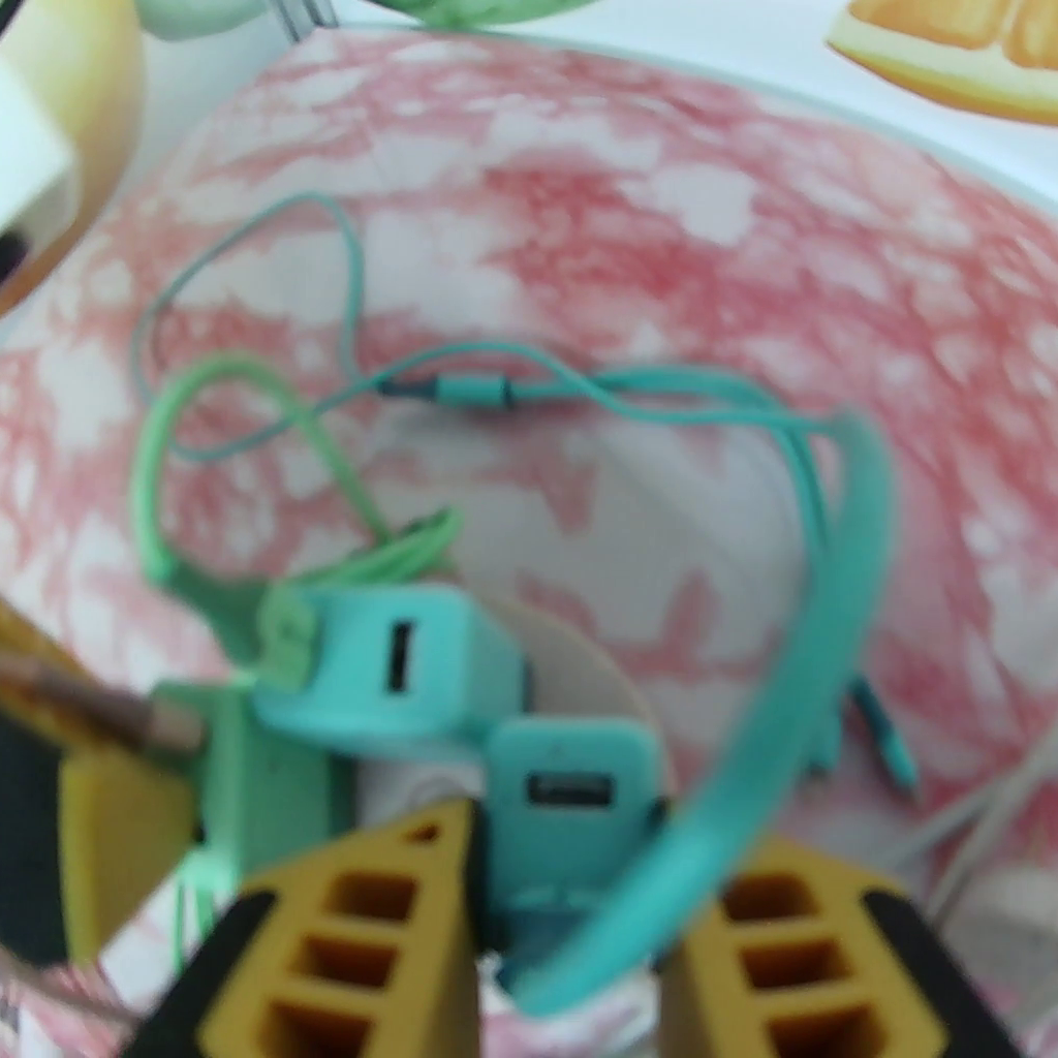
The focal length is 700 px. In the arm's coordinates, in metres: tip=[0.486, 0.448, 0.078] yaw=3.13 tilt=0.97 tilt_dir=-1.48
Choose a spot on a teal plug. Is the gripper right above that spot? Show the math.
Teal plug: at (413, 674)
Going straight down, the gripper lands at: (588, 843)
Error right in the picture ~ -0.026 m
Error up in the picture ~ 0.026 m
Picture right, in the arm's axes = (cos(yaw), sin(yaw)) = (cos(3.13), sin(3.13)) = (-1.000, 0.012)
Picture up, in the arm's axes = (-sin(yaw), cos(yaw)) = (-0.012, -1.000)
Move = error right * picture right + error up * picture up = -0.026 * (-1.000, 0.012) + 0.026 * (-0.012, -1.000) = (0.026, -0.026) m
Goal = tip + move = (0.486, 0.448) + (0.026, -0.026) = (0.512, 0.422) m
Length of the move = sqrt(0.026**2 + (-0.026)**2) = 0.037 m
Lined up (within 0.02 m)? 0.037 >= 0.02, so no
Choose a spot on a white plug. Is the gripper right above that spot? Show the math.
White plug: at (32, 192)
Going straight down, the gripper lands at: (588, 843)
Error right in the picture ~ -0.075 m
Error up in the picture ~ 0.076 m
Picture right, in the arm's axes = (cos(yaw), sin(yaw)) = (cos(3.13), sin(3.13)) = (-1.000, 0.012)
Picture up, in the arm's axes = (-sin(yaw), cos(yaw)) = (-0.012, -1.000)
Move = error right * picture right + error up * picture up = -0.075 * (-1.000, 0.012) + 0.076 * (-0.012, -1.000) = (0.074, -0.077) m
Goal = tip + move = (0.486, 0.448) + (0.074, -0.077) = (0.560, 0.371) m
Length of the move = sqrt(0.074**2 + (-0.077)**2) = 0.107 m
Lined up (within 0.02 m)? 0.107 >= 0.02, so no
